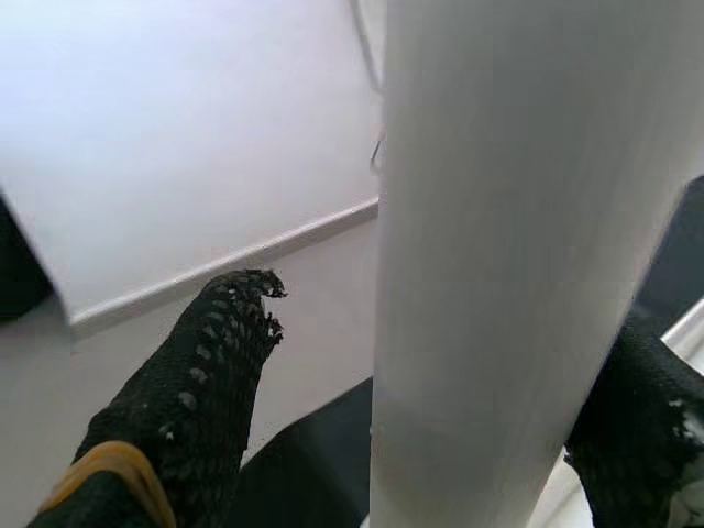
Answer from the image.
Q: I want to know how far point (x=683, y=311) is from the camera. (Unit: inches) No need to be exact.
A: 13in
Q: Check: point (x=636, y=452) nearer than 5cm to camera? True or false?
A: false
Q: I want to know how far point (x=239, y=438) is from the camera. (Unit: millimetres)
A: 71mm
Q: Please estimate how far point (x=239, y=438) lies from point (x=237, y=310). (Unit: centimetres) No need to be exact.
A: 2cm
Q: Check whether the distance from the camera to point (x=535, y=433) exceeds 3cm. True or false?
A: true
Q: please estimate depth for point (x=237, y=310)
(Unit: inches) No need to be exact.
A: 3in
